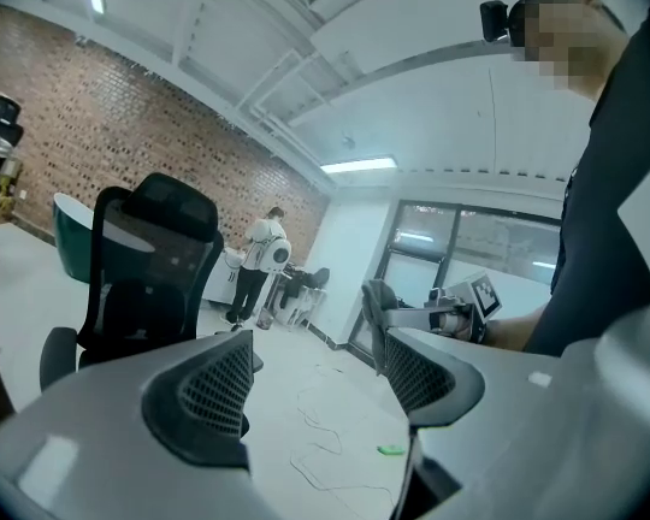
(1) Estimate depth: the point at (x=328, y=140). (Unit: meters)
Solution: 2.348 m, roughly.
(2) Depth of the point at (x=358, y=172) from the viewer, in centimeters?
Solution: Roughly 295.4 cm.
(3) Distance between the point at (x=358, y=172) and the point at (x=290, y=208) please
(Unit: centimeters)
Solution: Estimated: 135.5 cm.
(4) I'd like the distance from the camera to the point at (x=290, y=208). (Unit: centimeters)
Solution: Roughly 308.8 cm from the viewpoint.
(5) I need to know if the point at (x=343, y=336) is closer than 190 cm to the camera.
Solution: No.
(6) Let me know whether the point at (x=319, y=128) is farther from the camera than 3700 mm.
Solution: No.
